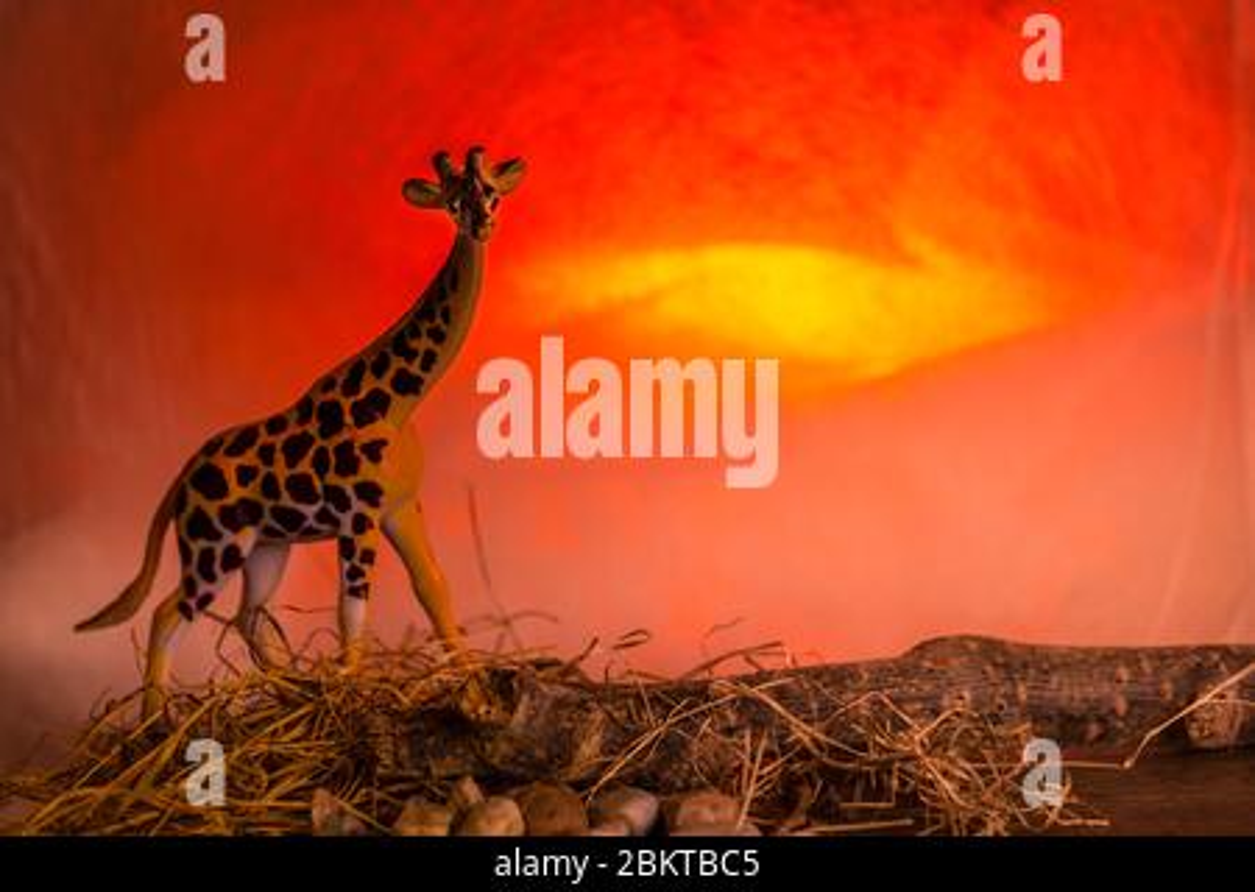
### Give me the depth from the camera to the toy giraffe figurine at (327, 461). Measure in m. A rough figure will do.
~0.67 m.

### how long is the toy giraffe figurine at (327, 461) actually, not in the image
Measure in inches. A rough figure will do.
~7 in.

